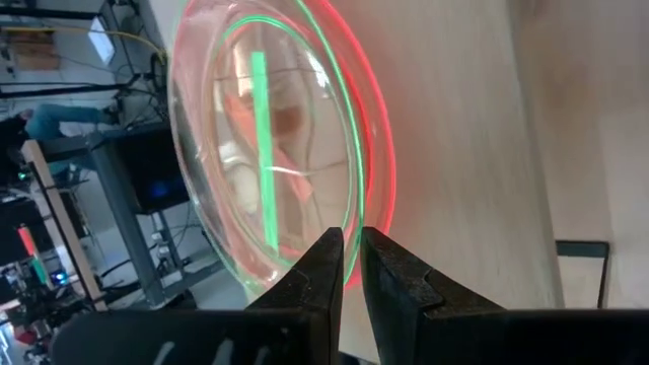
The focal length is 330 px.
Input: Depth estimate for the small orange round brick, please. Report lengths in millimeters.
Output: no small orange round brick in this image
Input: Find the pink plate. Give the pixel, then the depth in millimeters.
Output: (377, 143), 119 millimetres
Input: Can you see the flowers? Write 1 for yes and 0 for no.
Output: 0
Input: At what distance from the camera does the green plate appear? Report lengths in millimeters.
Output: 155
